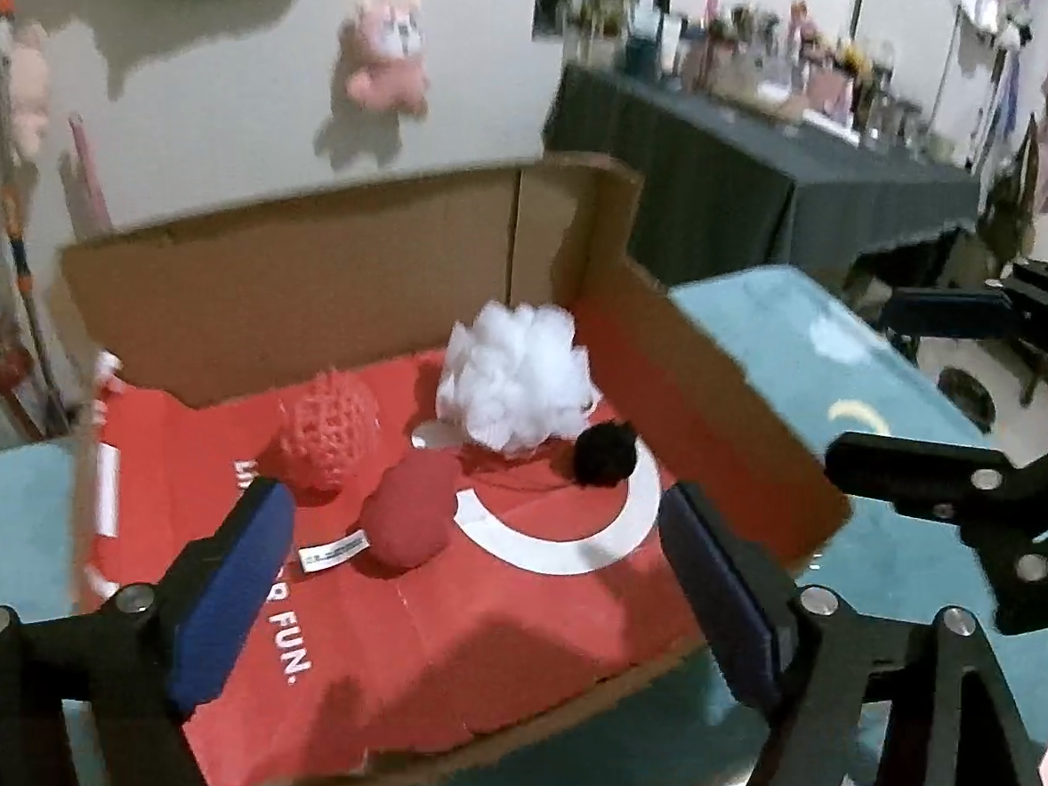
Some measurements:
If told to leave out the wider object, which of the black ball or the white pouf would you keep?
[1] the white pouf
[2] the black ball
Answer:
2
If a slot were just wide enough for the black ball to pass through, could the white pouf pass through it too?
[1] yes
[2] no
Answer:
2
